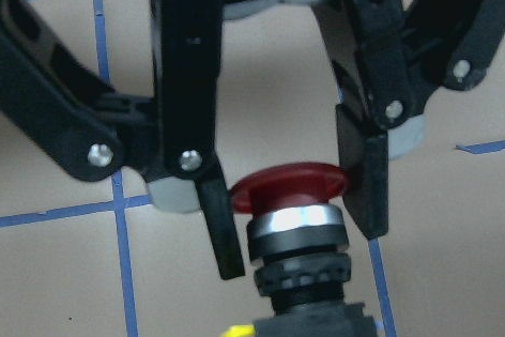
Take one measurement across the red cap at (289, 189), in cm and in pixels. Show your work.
Actual size ~ 1.2 cm
Edge pixels: (284, 164), (293, 207)
Size in the image = sqrt((293 - 284)**2 + (207 - 164)**2) = 44 px
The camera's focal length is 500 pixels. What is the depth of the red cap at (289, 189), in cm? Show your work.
Depth = focal length * actual size / size in the image = 500 * 1.2 / 44 = 13.6 cm
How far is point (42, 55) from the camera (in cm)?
10.2
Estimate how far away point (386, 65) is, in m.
0.120
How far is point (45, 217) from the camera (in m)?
0.486
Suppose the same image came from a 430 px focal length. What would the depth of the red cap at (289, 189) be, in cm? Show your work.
Depth = focal length * actual size / size in the image = 430 * 1.2 / 44 = 11.7 cm
